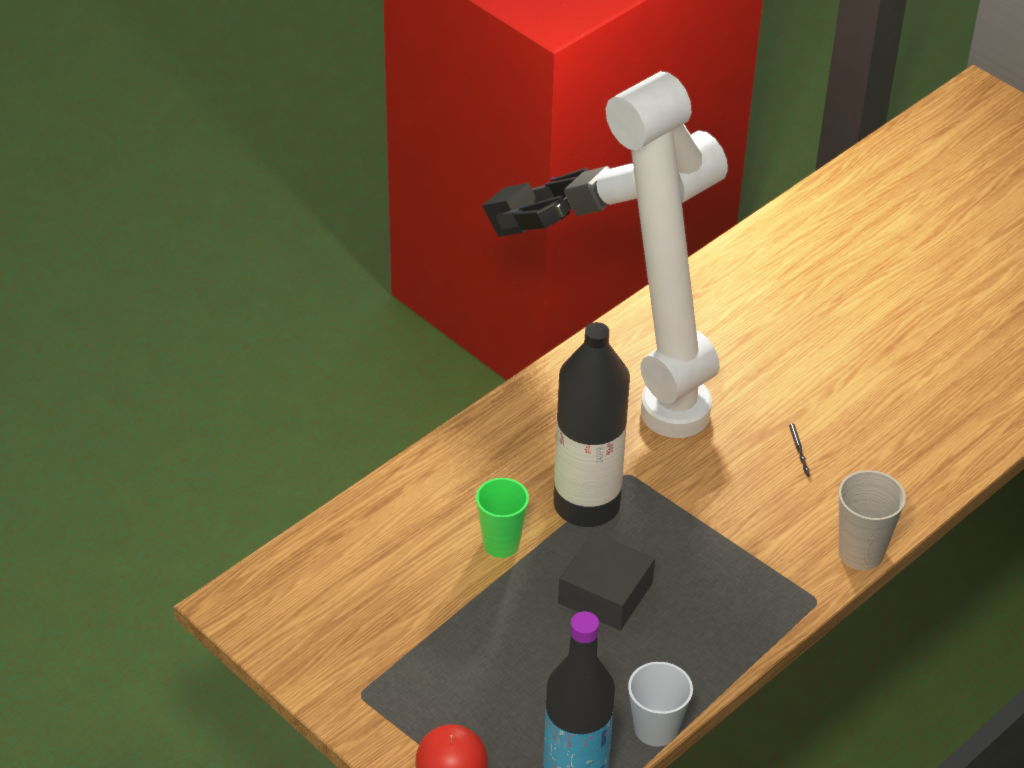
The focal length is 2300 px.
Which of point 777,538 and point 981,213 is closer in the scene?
point 777,538

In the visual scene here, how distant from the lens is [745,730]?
3677 mm

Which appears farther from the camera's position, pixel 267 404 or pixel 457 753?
pixel 267 404

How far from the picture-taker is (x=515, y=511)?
9.623 ft

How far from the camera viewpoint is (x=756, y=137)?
15.522 ft

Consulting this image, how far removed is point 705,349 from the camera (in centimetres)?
303.5

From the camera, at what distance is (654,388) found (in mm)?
3054

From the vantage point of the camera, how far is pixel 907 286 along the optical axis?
10.854 ft

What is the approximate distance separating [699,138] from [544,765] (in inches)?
33.41

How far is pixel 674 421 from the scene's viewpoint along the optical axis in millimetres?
3064

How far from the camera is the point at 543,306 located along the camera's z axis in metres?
4.000

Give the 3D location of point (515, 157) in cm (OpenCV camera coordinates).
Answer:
(0.6, -37.8, 383.3)

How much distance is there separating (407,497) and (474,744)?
1.503 feet

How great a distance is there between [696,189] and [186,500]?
4.569 feet

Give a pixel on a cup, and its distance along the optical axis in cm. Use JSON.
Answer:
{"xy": [659, 701], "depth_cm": 275.6}

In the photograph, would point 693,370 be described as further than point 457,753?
Yes

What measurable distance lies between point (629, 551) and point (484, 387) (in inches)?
53.50

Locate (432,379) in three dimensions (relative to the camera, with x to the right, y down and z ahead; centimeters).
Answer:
(-14.6, -0.8, 422.1)
